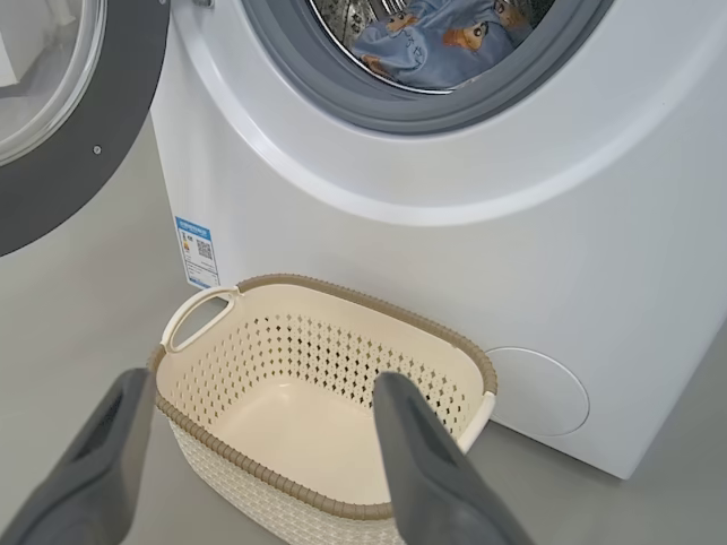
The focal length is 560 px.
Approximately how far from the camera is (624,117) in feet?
1.335

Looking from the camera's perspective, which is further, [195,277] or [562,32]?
[195,277]

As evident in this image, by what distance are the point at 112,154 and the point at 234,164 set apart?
0.453ft

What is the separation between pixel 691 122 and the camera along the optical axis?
37.7 cm

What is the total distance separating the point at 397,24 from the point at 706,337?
37.7 centimetres

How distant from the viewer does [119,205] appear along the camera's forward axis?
0.980 metres

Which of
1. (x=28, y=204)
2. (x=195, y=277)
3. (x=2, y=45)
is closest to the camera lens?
(x=2, y=45)

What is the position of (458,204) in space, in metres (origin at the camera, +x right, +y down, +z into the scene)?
(0.077, -0.057, 0.501)

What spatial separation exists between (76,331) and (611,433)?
61.6 cm

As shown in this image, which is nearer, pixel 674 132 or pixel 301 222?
pixel 674 132

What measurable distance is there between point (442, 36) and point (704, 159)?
26.9 cm

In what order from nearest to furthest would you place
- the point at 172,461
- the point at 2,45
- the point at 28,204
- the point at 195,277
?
the point at 2,45
the point at 28,204
the point at 172,461
the point at 195,277

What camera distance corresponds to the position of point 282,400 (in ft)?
2.039

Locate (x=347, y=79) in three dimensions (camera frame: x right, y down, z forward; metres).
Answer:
(-0.016, -0.176, 0.525)

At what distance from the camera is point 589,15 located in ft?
1.269

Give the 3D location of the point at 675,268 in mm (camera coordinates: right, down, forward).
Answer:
(207, -2, 426)

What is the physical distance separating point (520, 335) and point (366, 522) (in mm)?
225

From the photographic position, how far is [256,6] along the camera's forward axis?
50.2 cm

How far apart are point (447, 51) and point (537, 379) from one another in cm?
31.2

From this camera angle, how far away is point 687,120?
0.377 meters

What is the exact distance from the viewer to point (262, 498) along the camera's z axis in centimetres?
42.7

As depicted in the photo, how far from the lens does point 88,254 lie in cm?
84.1
